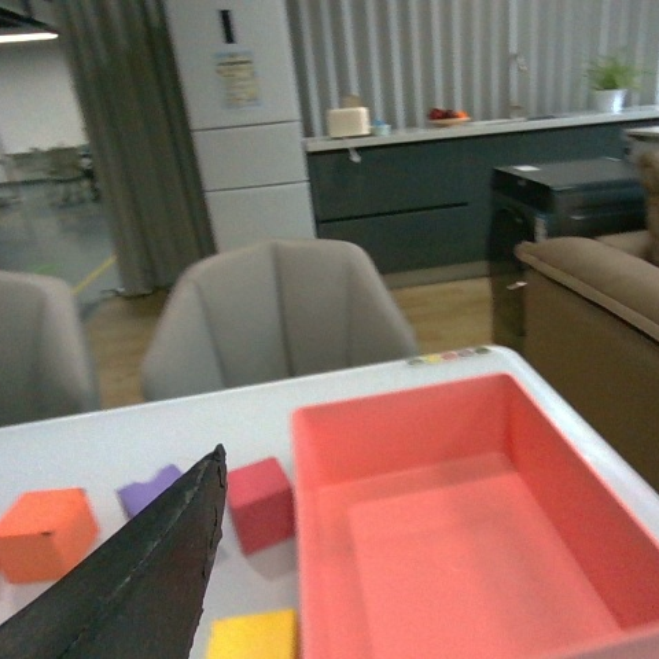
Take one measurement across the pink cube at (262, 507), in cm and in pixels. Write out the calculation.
Actual size ~ 8.1 cm
Opposite edges: (248, 464), (274, 543)
Apparent size = sqrt((274 - 248)**2 + (543 - 464)**2) = 83 px
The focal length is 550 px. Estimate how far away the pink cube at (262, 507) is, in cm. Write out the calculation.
Distance from the camera = focal length * actual size / apparent size = 550 * 8.1 / 83 = 53.7 cm
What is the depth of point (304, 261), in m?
1.049
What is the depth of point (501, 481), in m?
0.598
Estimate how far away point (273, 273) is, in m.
1.055
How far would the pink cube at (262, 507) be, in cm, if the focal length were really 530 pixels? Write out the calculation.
Distance from the camera = focal length * actual size / apparent size = 530 * 8.1 / 83 = 51.7 cm
